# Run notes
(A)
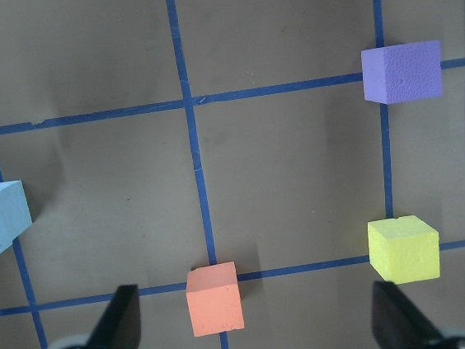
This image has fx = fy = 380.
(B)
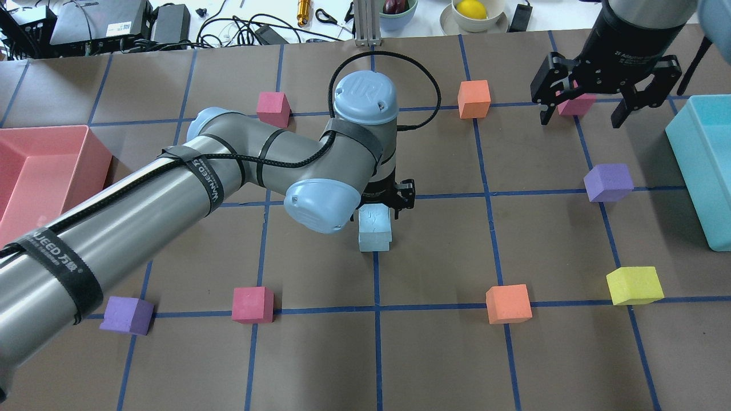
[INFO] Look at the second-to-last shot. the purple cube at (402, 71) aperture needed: 0.08 meters
